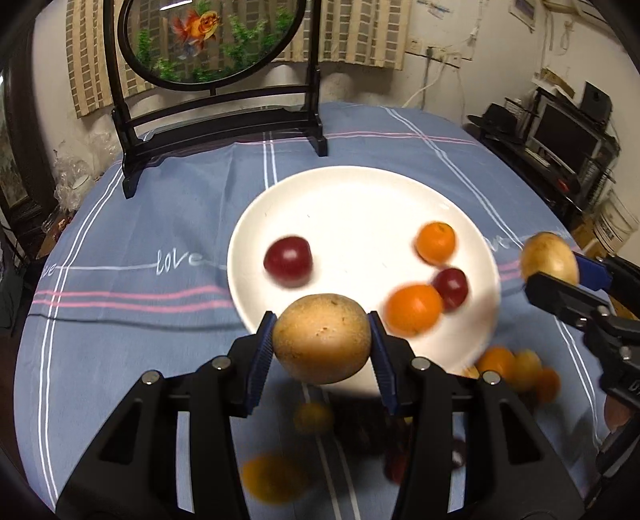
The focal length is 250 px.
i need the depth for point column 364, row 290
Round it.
About 21 centimetres
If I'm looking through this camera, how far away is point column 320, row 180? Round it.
About 28 centimetres
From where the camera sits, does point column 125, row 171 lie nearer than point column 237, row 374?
Nope
